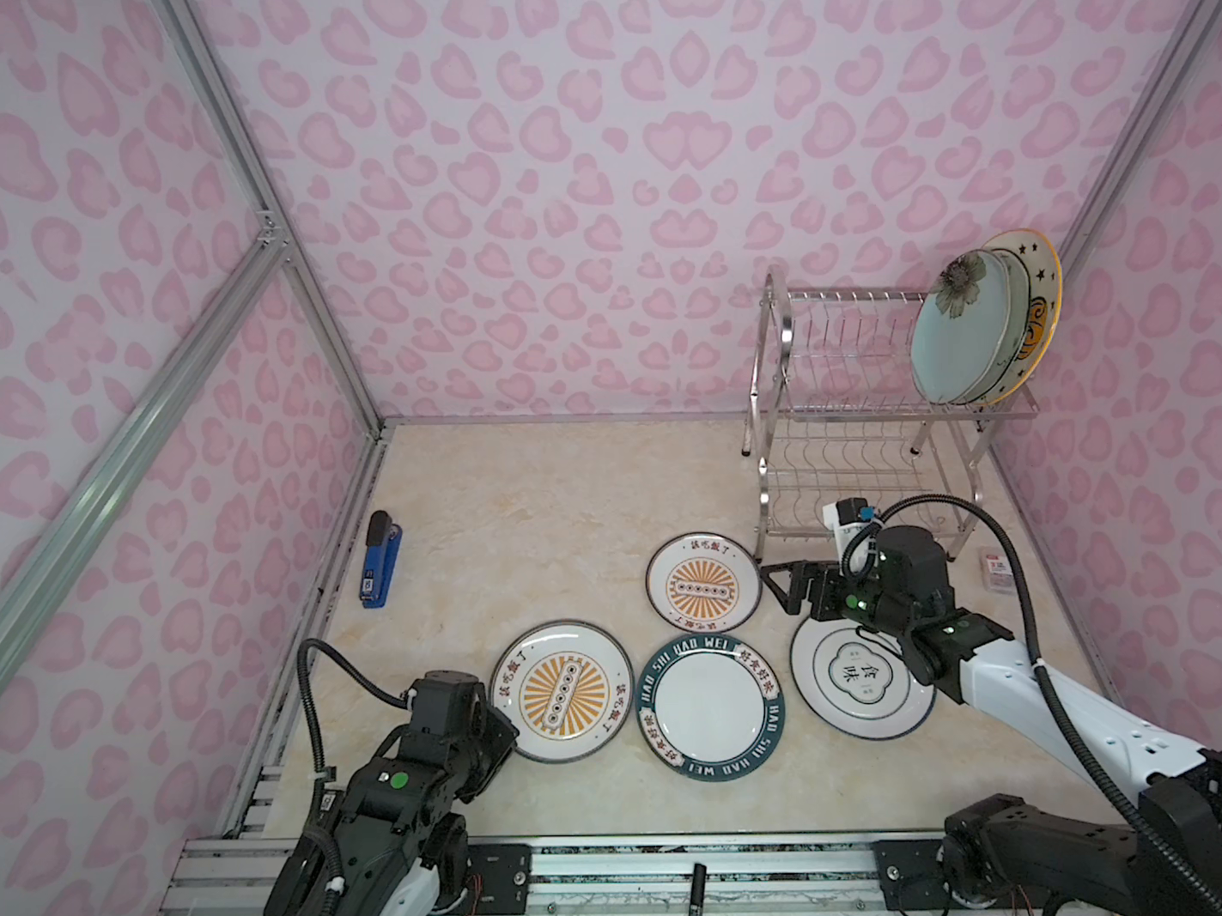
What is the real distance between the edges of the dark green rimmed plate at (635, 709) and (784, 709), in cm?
20.1
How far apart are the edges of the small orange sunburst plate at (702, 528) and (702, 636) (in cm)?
17.9
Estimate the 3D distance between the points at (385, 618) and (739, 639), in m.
0.537
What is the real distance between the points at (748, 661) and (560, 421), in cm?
57.9
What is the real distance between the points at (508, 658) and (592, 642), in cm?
11.9
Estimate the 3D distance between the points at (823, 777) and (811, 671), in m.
0.137
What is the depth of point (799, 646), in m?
0.920
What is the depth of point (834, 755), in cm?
84.3
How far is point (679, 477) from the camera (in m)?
1.143
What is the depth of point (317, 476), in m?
1.095
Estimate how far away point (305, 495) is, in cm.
105.9
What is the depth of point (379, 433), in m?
1.245
